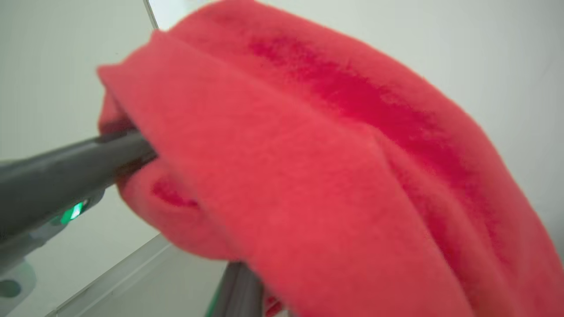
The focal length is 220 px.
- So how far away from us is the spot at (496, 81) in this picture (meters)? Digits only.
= 0.355
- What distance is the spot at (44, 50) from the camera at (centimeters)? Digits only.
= 47.4
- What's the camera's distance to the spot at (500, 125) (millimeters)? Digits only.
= 381
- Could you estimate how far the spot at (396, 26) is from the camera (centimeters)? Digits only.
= 41.0
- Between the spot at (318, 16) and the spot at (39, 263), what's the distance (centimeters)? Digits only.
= 95.6
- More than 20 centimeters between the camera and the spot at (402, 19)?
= Yep
